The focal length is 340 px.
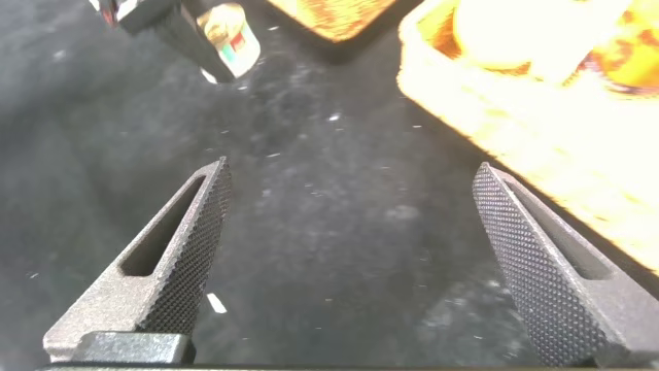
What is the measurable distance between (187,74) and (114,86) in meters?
0.10

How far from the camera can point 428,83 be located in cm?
30.7

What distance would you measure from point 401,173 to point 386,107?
7.6 cm

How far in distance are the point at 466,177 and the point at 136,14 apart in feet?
0.94

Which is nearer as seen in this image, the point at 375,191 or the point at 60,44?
the point at 375,191

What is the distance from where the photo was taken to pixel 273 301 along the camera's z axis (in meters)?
0.29

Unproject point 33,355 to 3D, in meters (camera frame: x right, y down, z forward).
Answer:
(-0.266, 0.150, 0.300)

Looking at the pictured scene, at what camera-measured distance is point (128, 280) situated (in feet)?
0.25

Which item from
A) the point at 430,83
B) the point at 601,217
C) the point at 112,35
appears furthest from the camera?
the point at 112,35

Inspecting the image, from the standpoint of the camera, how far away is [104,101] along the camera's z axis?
41.3 cm

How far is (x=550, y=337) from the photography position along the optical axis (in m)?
0.08

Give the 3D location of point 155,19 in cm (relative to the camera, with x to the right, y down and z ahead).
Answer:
(-12.0, -11.8, 23.1)

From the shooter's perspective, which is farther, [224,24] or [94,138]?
[94,138]

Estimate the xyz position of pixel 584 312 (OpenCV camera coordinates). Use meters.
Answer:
(0.055, 0.027, 0.071)

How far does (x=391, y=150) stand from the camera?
1.059 ft

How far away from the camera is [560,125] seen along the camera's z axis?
30.1cm

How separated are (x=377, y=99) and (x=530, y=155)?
15.3 cm

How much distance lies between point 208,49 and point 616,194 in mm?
308

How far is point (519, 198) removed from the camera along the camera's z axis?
0.11m

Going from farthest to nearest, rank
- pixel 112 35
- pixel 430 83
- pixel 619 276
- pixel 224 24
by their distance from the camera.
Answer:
pixel 112 35 → pixel 430 83 → pixel 224 24 → pixel 619 276

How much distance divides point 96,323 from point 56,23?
2.033 ft

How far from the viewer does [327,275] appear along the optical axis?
28.7cm

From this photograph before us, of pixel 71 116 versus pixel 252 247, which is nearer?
pixel 252 247
